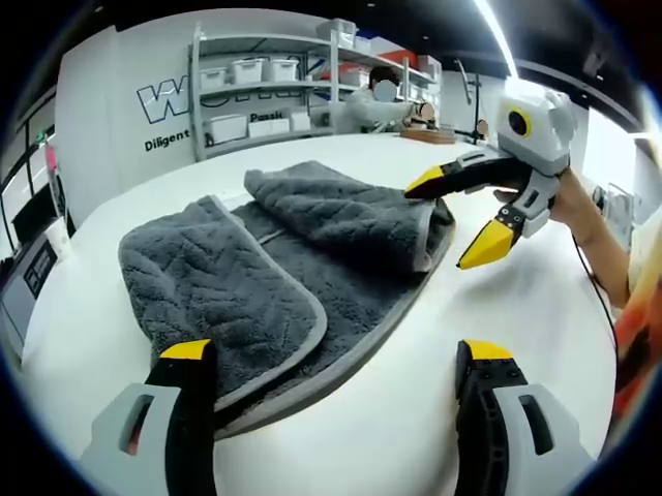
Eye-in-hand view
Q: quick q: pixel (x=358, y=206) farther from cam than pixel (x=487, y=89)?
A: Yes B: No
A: B
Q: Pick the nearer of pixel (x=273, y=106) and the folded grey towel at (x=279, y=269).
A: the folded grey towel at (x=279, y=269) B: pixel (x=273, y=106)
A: A
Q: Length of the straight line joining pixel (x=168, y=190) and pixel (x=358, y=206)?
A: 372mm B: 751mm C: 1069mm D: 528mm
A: D
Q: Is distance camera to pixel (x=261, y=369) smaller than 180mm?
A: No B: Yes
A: B
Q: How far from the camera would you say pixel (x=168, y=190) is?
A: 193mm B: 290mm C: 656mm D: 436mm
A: D
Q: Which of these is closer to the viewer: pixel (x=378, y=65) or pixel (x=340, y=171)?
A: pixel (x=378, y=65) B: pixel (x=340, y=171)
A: B
